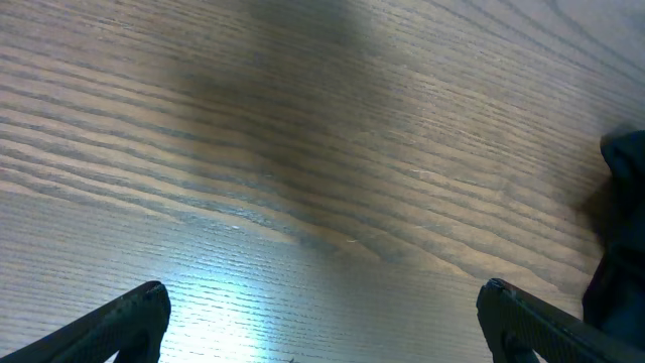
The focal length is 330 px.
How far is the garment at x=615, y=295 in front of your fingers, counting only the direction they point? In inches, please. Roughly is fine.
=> Estimated 5 inches.
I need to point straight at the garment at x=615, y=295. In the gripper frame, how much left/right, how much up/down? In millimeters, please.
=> You'd move 245 millimeters to the right and 134 millimeters down.
